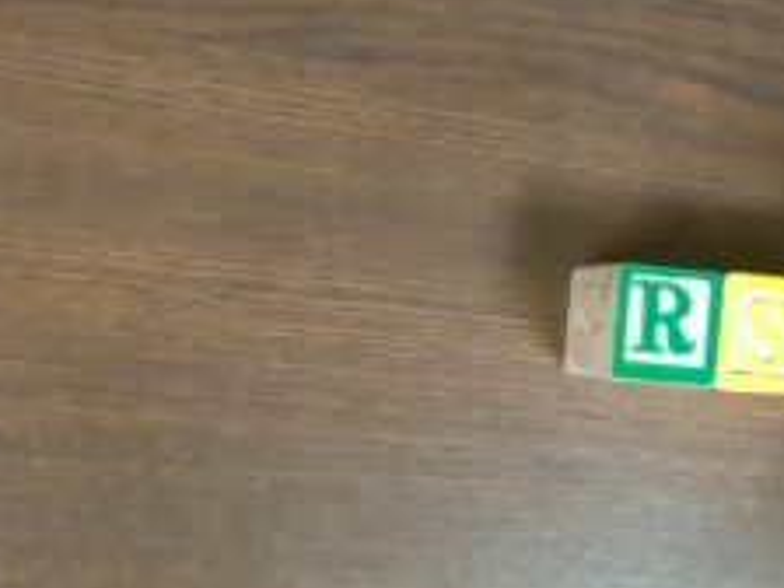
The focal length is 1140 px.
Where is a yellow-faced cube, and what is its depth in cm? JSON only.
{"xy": [778, 306], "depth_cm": 30.0}
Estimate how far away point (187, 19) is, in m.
0.290
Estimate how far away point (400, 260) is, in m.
0.305
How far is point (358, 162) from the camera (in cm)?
30.2
